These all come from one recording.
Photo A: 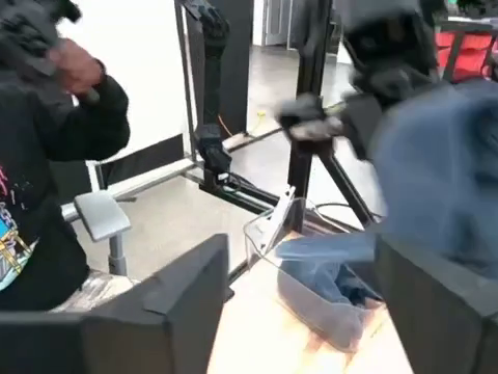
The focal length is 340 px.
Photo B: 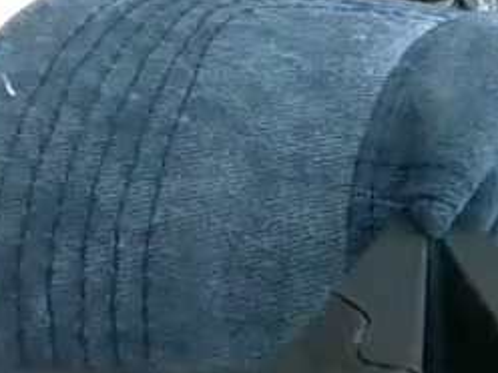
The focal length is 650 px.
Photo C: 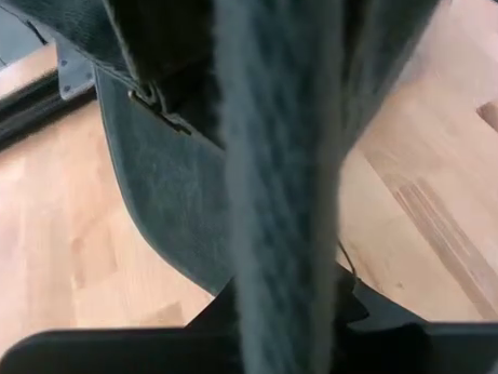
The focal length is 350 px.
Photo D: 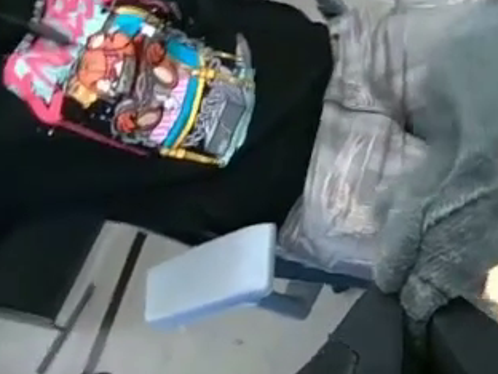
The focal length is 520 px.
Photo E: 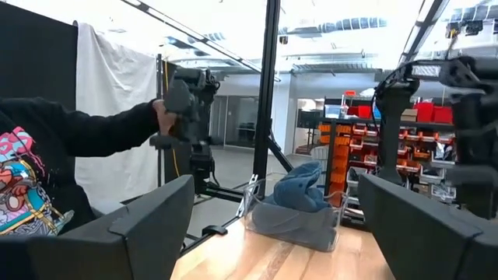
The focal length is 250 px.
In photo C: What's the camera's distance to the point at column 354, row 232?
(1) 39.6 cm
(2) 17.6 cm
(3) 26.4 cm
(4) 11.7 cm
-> 3
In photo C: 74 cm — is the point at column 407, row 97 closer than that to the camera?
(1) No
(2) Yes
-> 2
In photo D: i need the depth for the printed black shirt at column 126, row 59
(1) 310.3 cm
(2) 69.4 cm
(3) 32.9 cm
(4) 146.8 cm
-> 2
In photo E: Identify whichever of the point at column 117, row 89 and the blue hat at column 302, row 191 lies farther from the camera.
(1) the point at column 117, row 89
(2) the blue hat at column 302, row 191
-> 1
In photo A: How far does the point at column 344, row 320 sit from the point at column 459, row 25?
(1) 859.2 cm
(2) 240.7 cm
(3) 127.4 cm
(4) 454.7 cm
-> 2
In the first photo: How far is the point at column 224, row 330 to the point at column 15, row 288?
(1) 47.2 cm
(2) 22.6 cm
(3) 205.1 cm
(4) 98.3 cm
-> 1
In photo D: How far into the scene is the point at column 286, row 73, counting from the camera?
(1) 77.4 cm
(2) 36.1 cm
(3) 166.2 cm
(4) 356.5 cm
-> 1
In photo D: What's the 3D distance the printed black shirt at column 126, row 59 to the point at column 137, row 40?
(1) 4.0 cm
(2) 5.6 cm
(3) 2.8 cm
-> 3
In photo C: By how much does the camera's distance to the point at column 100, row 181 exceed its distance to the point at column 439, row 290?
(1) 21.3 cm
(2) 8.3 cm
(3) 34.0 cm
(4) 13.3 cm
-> 4
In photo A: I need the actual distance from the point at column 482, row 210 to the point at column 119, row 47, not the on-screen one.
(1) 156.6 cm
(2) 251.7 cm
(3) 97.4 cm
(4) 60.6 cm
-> 2
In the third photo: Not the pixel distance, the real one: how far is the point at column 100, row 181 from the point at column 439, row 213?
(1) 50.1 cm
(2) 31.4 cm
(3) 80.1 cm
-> 2
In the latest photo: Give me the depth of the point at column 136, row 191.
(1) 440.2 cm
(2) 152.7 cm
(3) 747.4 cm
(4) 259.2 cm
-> 4
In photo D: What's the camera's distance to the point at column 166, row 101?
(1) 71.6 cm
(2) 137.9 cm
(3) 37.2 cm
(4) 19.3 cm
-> 1
